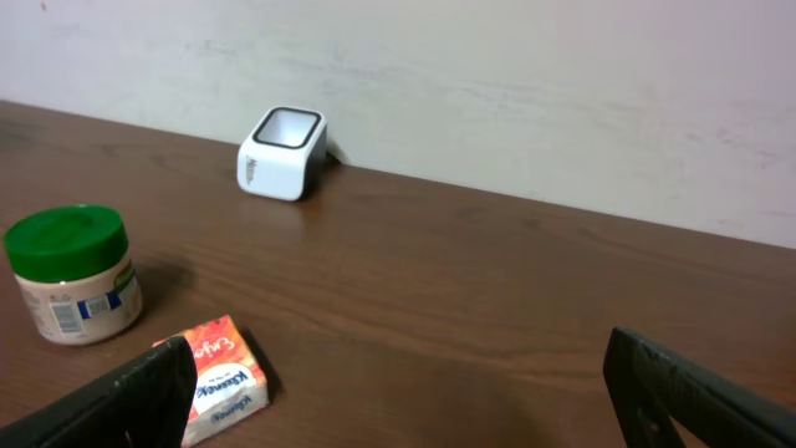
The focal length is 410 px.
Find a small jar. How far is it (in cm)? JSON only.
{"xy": [67, 242], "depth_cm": 25.8}
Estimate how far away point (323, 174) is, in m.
0.59
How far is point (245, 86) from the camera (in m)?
0.61
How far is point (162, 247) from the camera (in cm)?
39.7
